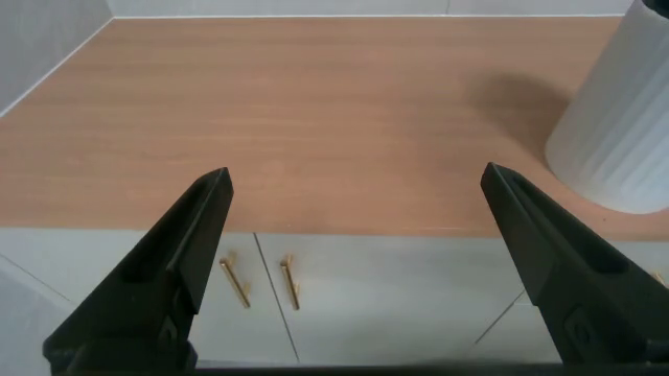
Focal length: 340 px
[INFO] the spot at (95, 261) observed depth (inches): 19.4
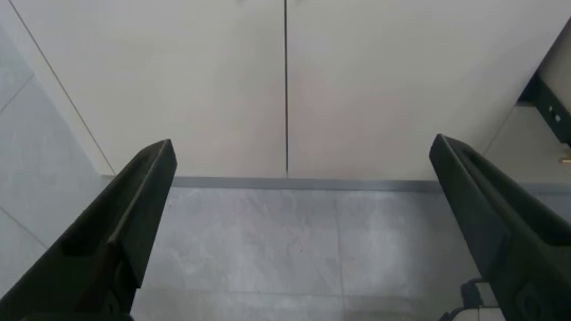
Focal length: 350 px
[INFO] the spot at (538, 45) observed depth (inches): 21.7
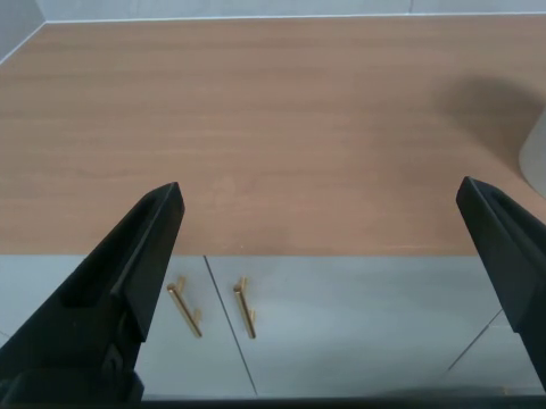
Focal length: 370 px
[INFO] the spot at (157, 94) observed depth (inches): 23.8
